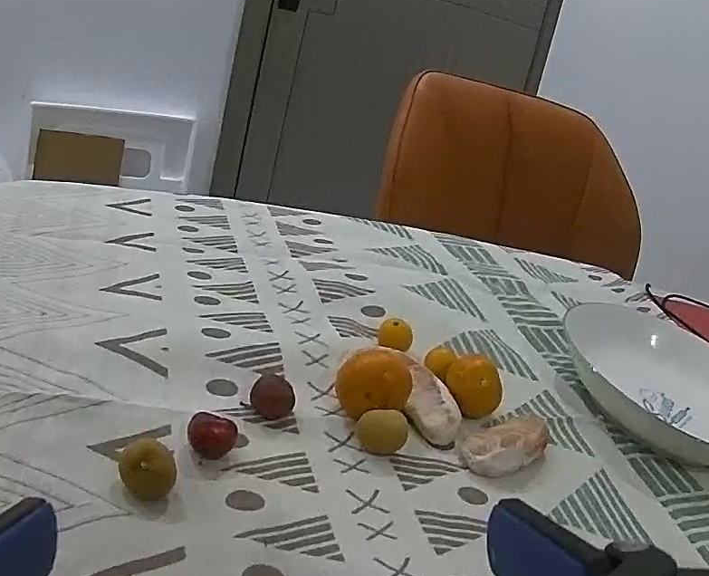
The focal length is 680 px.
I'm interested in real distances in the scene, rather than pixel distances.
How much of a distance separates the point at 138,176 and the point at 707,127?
4.734 feet

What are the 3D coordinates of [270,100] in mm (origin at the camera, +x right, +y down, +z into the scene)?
(-224, -519, 1808)

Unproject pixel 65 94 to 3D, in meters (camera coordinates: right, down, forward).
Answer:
(-0.770, -0.542, 1.666)

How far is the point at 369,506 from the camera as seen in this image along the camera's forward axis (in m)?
0.323

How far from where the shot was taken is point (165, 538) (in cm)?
26.6

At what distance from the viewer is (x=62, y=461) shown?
11.26 inches

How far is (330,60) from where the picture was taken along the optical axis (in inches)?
70.64

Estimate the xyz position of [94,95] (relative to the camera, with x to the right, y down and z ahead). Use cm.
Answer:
(-69.2, -53.7, 169.0)

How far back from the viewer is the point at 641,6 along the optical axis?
1485 mm

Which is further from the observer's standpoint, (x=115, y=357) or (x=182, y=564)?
(x=115, y=357)

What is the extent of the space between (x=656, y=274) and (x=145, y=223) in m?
1.202

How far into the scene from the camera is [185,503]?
0.945ft

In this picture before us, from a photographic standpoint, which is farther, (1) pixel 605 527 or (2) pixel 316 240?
(2) pixel 316 240

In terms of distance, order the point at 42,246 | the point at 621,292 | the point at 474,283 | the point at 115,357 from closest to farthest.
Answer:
the point at 115,357
the point at 42,246
the point at 474,283
the point at 621,292

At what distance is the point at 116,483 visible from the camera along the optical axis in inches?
11.24

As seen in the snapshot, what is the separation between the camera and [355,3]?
174.0cm

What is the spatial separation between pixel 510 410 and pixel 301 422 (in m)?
0.151

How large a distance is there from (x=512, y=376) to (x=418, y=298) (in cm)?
10.6

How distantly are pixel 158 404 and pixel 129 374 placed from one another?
1.07 inches

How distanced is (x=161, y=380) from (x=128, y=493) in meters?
0.095

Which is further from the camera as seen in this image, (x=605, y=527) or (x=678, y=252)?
(x=678, y=252)

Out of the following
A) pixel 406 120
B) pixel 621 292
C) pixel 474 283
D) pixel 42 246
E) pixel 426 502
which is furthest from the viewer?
pixel 406 120

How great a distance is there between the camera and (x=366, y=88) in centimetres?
185.3
